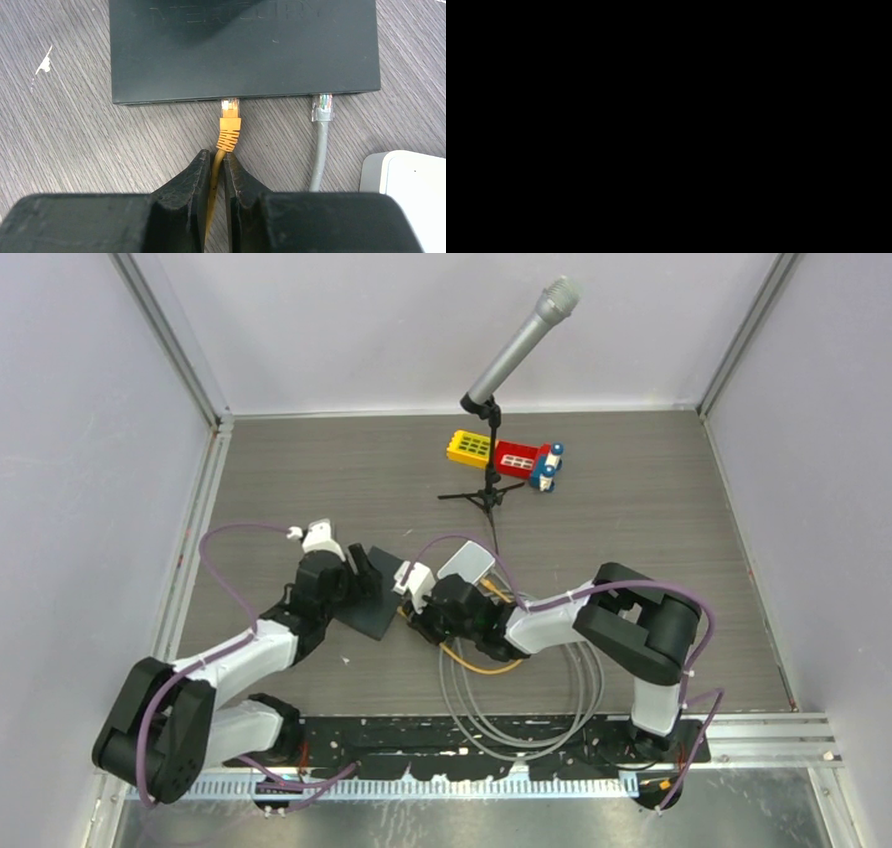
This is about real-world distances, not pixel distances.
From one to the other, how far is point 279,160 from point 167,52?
9.8 cm

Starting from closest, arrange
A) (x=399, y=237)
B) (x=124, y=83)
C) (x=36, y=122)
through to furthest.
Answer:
(x=399, y=237)
(x=124, y=83)
(x=36, y=122)

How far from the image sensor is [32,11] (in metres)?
0.168

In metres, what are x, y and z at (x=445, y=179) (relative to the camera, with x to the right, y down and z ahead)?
(0.125, 0.028, 0.125)

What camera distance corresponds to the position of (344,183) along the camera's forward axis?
14.9 centimetres

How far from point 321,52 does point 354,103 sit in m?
0.047

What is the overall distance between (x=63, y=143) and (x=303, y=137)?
0.165 meters

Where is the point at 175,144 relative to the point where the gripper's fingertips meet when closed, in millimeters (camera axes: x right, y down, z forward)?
(-27, -8, 4)

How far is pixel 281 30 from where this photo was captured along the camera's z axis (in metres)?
0.134

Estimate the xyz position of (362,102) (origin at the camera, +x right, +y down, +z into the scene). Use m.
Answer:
(0.098, -0.018, 0.155)

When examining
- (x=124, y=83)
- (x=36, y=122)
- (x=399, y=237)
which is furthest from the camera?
(x=36, y=122)

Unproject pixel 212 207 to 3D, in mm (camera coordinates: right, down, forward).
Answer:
(-5, 50, 145)

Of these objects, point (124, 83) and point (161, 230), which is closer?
point (161, 230)

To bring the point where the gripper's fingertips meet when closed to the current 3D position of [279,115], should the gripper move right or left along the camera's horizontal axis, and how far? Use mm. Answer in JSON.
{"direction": "right", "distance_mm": 43}

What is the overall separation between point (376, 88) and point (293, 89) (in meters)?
0.049

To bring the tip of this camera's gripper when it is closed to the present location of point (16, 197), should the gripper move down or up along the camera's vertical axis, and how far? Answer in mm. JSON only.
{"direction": "down", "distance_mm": 28}

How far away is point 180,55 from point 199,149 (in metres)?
0.061

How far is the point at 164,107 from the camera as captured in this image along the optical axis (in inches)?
6.18

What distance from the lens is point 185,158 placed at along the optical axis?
0.153 meters

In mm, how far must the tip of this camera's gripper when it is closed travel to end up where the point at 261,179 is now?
33

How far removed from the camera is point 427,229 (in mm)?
120

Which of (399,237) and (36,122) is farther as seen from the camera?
(36,122)

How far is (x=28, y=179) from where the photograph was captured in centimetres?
15.2

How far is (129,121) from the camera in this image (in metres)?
0.156

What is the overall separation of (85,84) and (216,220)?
0.130 m

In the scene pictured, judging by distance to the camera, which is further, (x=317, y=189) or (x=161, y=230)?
(x=317, y=189)

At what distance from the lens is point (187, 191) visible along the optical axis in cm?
8.1
